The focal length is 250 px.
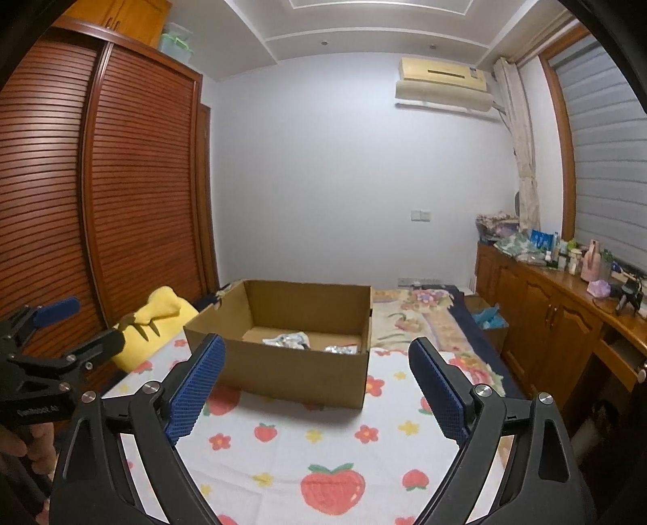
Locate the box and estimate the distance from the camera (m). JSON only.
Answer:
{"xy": [291, 370], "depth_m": 0.342}

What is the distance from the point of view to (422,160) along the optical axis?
6.072 ft

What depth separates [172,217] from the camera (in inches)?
42.87

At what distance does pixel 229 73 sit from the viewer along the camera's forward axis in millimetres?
1880

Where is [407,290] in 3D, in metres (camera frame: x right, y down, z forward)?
(0.560, 0.143, 1.459)

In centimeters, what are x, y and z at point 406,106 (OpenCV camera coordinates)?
(77.6, -139.6, 173.4)

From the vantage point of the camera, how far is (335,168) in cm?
201.5

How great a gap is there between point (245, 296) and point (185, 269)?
83.4 centimetres

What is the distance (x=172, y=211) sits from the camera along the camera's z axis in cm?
108.3

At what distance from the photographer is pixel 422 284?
7.133 ft

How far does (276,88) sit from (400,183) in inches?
57.15

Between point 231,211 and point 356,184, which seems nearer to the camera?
point 356,184

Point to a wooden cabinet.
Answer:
(558,315)

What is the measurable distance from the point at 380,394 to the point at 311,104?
225.2 cm

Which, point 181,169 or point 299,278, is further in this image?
point 299,278

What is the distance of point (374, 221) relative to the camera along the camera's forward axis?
6.862 ft

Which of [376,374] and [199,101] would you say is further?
[199,101]

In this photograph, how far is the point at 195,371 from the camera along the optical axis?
0.081 meters

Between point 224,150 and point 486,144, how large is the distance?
2496mm

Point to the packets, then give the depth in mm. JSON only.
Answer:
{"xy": [289, 340], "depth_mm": 498}
